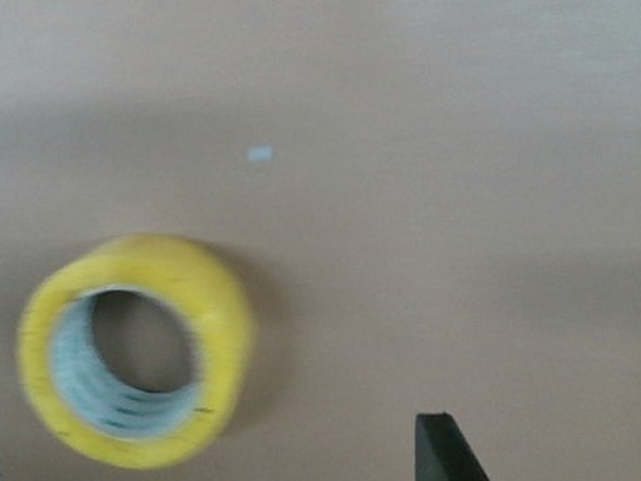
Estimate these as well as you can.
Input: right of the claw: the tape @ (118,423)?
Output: no
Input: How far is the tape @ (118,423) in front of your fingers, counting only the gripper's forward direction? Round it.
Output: 19 cm
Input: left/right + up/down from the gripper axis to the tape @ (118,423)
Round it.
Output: 6 cm to the left; 9 cm down
